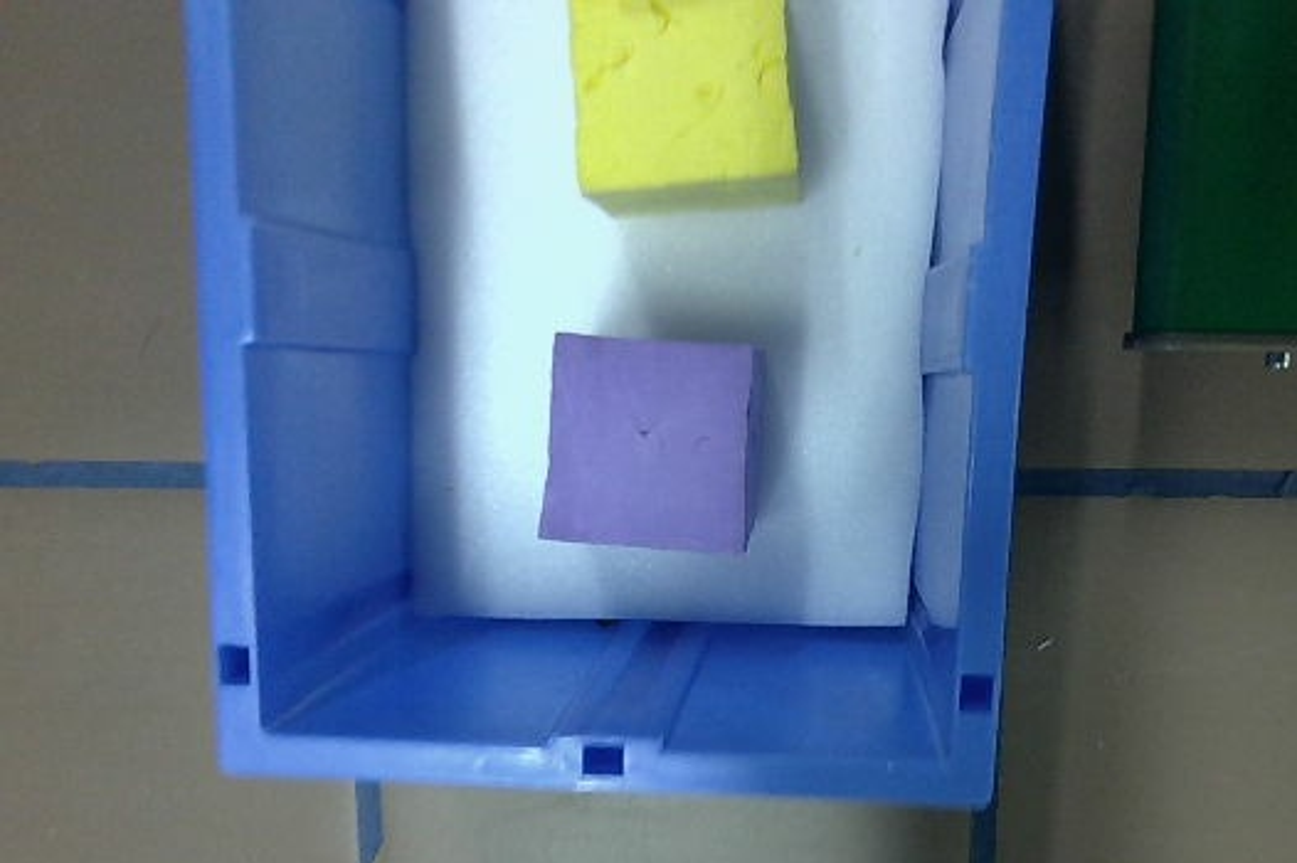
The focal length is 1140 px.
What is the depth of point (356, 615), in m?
0.348
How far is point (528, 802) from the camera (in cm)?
42.7
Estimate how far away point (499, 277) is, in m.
0.360
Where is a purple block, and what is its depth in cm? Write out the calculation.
Location: (647, 447)
Edge pixels: (550, 435), (754, 451)
Apparent span = √((754 − 550)² + (451 − 435)²) = 205 px
Real span ≈ 5.6 cm
Depth = focal length × real span / apparent span = 1140 × 5.6 / 205 = 31.1 cm
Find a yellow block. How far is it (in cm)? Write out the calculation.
Location: (686, 97)
Edge pixels: (575, 106), (792, 94)
Apparent span = √((792 − 575)² + (106 − 94)²) = 217 px
Real span ≈ 5.6 cm
Depth = focal length × real span / apparent span = 1140 × 5.6 / 217 = 29.4 cm
